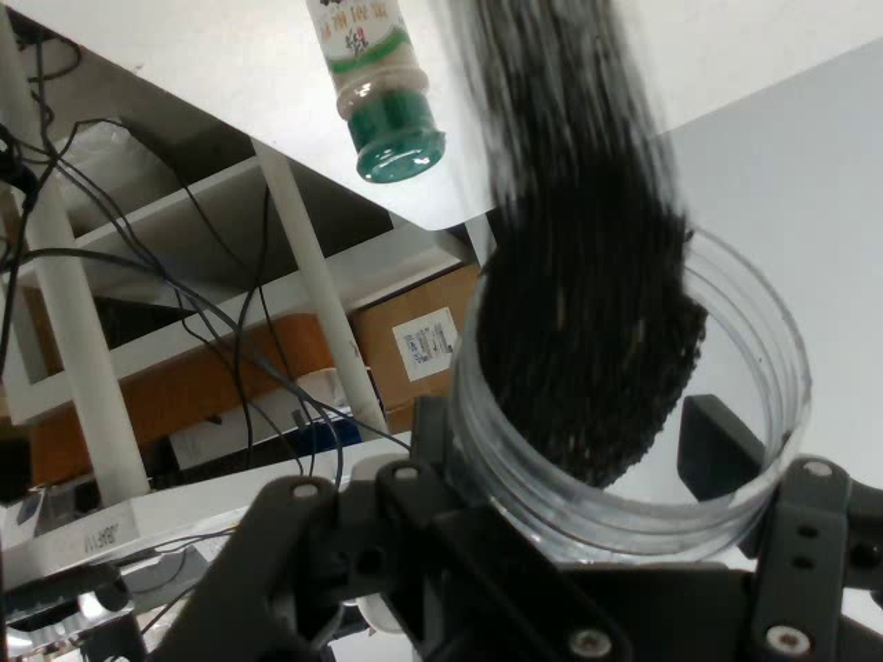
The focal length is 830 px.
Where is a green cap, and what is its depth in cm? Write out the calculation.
Pixel: (395, 135)
Edge pixels: (375, 101), (412, 175)
Span in the image = sqrt((412 - 375)^2 + (175 - 101)^2) = 83 px
True span: about 3.3 cm
Distance = focal length * true span / span in the image = 830 * 3.3 / 83 = 33.0 cm
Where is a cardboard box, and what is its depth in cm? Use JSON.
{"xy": [414, 338], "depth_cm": 133.0}
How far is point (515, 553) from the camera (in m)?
0.112
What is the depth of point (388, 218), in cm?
139.2
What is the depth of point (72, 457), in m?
1.252
